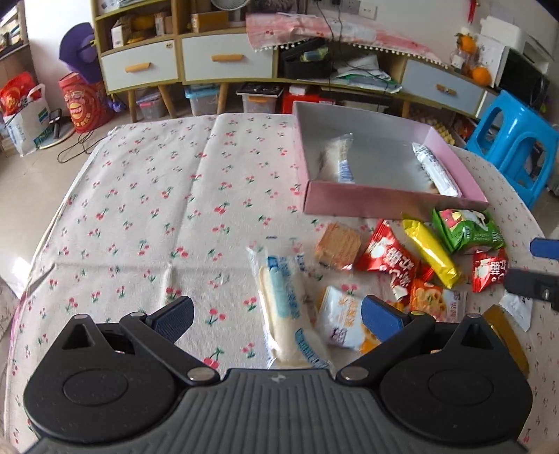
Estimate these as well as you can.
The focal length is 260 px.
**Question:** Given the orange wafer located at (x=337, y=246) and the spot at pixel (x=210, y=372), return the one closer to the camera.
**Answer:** The spot at pixel (x=210, y=372).

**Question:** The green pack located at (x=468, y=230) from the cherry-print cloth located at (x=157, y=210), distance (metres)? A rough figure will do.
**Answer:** 0.34 m.

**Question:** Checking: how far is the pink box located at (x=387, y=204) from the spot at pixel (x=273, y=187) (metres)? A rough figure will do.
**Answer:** 0.13 m.

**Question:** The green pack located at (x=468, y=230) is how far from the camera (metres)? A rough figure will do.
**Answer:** 0.22 m.

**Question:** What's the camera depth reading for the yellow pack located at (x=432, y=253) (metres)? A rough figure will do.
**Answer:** 0.21 m.

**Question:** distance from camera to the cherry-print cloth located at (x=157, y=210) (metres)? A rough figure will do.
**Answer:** 0.27 m.

